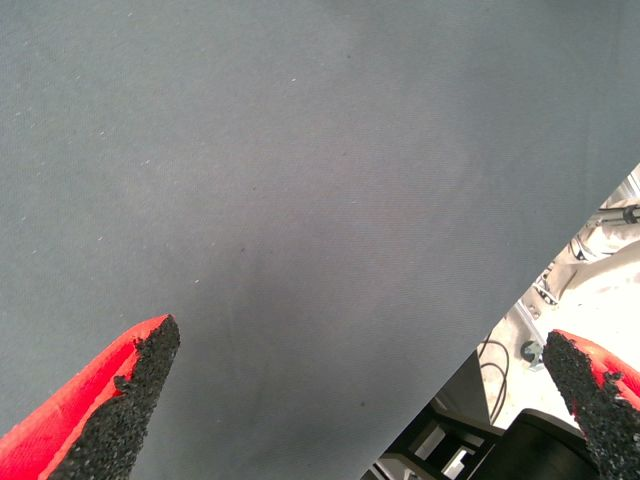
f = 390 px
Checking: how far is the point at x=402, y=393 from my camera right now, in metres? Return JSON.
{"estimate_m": 0.202}
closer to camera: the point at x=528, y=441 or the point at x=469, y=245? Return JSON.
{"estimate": "point at x=469, y=245"}
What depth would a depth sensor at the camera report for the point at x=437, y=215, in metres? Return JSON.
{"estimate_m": 0.215}
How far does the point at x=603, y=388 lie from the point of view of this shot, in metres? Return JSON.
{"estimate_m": 0.077}
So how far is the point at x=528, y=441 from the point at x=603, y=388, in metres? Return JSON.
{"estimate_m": 0.442}
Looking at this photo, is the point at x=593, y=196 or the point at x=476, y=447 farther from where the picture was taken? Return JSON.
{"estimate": "point at x=476, y=447"}
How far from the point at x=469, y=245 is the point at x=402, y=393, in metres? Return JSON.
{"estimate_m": 0.090}
